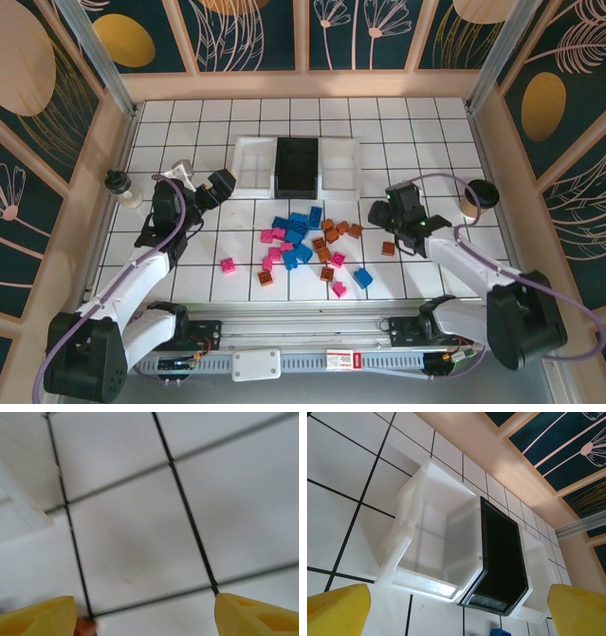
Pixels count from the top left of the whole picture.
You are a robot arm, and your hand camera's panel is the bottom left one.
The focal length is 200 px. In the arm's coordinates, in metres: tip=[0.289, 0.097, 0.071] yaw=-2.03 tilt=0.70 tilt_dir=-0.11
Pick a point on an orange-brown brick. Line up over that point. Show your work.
Orange-brown brick: pixel (83, 634)
Spot straight below the gripper: (166, 591)
Gap right in the picture ≈ -0.059 m
Gap up in the picture ≈ -0.029 m
Picture right, in the arm's axes = (cos(yaw), sin(yaw)) = (cos(-2.03), sin(-2.03)) = (-0.443, -0.896)
Picture up, in the arm's axes = (-sin(yaw), cos(yaw)) = (0.896, -0.443)
Move = gap right × picture right + gap up × picture up = -0.059 × (-0.443, -0.896) + (-0.029) × (0.896, -0.443) = (0.000, 0.066) m
Goal = tip + move = (0.289, 0.097) + (0.000, 0.066) = (0.289, 0.163) m
Distance to move = √(0.000² + 0.066²) = 0.066 m
Already lined up (within 0.02 m)? 0.066 ≥ 0.02, so no
